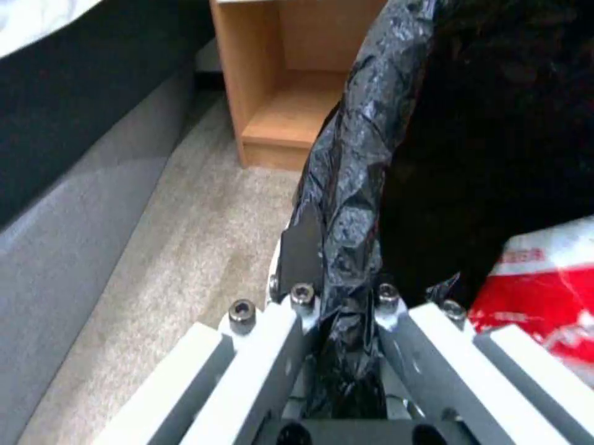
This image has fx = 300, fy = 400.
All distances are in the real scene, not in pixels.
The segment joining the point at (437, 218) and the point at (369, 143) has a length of 15 cm.
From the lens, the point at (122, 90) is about 50 cm away.
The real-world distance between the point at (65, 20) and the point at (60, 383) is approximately 37 cm.
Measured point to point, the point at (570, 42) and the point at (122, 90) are 56 cm apart.
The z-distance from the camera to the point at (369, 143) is 11 cm.
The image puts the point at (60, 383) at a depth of 44 cm.
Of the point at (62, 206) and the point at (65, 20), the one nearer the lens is the point at (65, 20).
